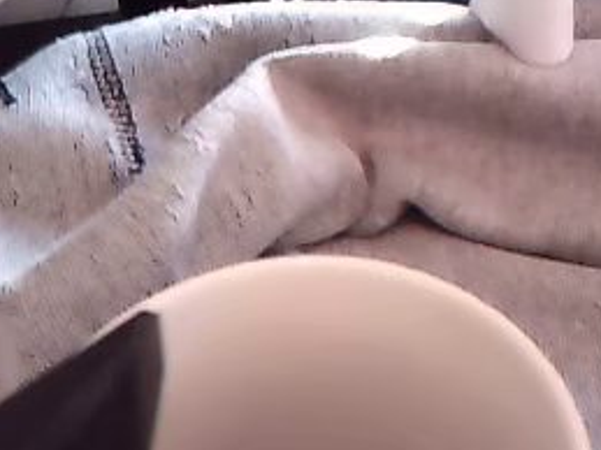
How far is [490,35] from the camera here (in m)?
0.308

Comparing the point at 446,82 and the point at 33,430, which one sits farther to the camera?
the point at 446,82

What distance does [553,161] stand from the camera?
0.967 feet

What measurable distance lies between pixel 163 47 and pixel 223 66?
0.018m

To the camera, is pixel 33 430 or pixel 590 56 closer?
pixel 33 430

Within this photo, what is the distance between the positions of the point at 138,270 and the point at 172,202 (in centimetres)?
1.8

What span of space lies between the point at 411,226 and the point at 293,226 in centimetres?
4.0

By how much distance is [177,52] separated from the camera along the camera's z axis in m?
0.296

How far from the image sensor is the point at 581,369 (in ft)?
0.888

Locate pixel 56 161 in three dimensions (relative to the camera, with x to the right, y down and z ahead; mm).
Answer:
(-63, -17, 273)

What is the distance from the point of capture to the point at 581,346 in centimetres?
27.5

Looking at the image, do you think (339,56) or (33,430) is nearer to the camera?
(33,430)

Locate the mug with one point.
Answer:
(356, 432)

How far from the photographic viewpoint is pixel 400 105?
295 mm

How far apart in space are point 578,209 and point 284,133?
86 millimetres

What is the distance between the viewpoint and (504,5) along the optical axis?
0.944 feet

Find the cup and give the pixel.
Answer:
(518, 432)

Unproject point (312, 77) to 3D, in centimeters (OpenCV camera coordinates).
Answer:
(0.3, -4.1, 29.2)

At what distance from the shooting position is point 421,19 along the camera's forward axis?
0.312 metres
